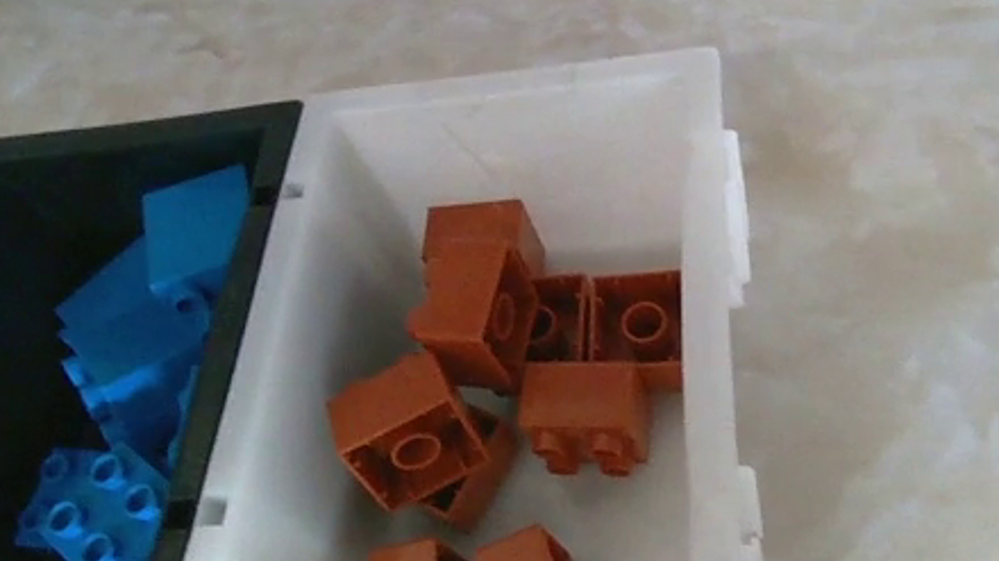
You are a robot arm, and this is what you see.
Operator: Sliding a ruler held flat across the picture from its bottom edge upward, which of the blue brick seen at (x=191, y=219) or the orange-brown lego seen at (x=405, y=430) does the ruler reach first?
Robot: the orange-brown lego
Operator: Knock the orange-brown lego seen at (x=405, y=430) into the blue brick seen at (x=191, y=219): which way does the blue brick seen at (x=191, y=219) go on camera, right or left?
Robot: left
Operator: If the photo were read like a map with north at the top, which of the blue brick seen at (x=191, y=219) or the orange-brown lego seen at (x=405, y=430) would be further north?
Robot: the blue brick
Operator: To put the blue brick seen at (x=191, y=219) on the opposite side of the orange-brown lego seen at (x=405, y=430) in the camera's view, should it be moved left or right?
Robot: right
